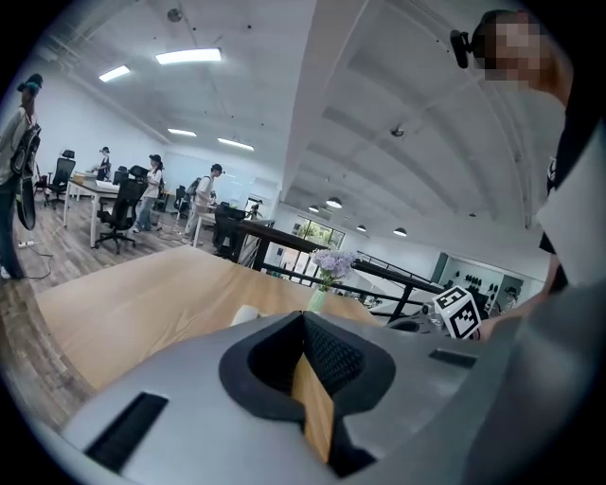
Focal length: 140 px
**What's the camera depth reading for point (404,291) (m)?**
1.21

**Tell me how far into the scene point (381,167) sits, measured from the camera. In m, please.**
3.53

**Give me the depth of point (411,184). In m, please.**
3.58

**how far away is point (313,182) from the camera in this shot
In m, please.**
5.60

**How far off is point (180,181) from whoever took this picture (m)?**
3.97

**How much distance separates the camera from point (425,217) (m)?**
4.73

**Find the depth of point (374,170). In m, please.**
3.75

